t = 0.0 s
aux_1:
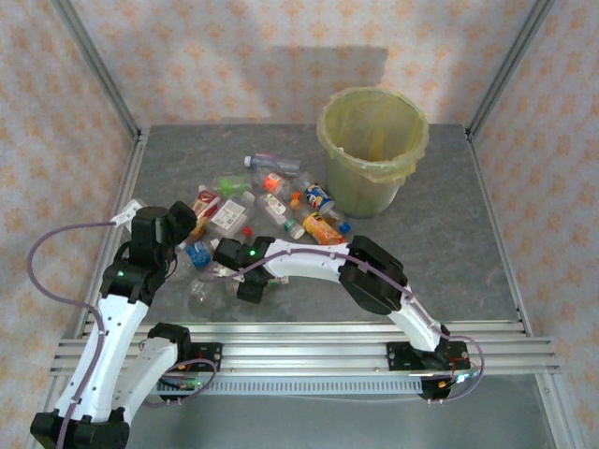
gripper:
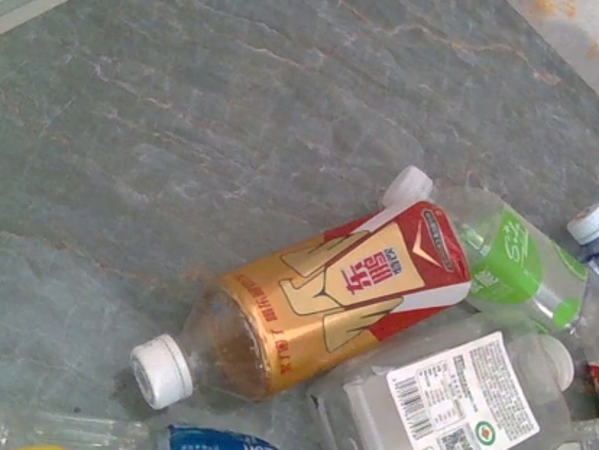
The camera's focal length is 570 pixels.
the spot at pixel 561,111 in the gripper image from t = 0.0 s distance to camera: 51.8 cm
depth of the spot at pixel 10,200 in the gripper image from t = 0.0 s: 29.8 cm
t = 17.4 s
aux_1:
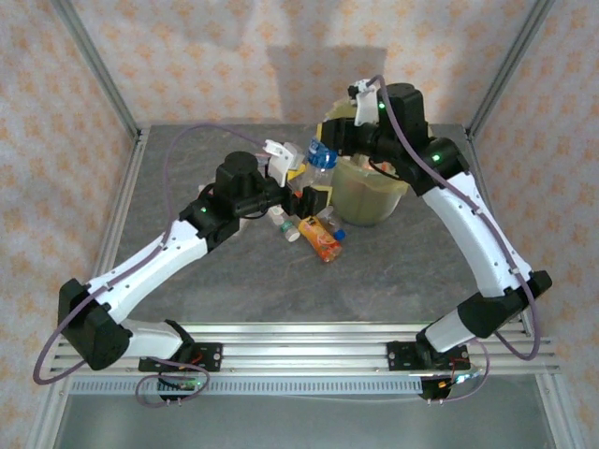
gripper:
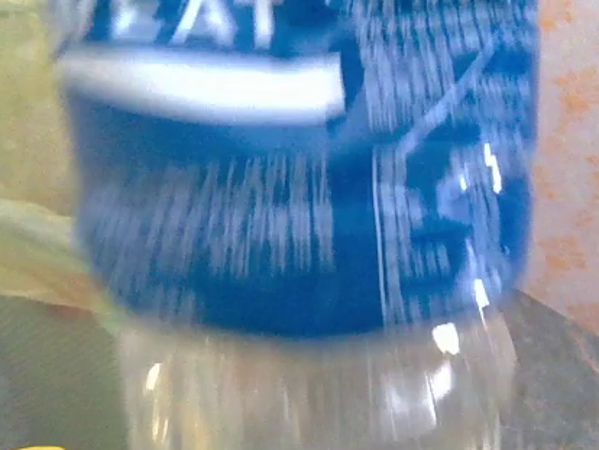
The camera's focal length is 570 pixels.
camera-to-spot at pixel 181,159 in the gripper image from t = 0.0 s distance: 34.4 cm
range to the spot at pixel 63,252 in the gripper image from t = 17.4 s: 18.5 cm
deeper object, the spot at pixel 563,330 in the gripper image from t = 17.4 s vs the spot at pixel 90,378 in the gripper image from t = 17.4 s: The spot at pixel 563,330 in the gripper image from t = 17.4 s
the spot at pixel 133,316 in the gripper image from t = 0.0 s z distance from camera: 29.7 cm
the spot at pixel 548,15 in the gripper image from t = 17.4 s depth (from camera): 58.4 cm
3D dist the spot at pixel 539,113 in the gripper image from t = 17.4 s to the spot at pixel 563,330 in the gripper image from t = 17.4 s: 24.7 cm
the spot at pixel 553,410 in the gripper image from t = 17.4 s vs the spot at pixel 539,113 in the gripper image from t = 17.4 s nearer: The spot at pixel 553,410 in the gripper image from t = 17.4 s
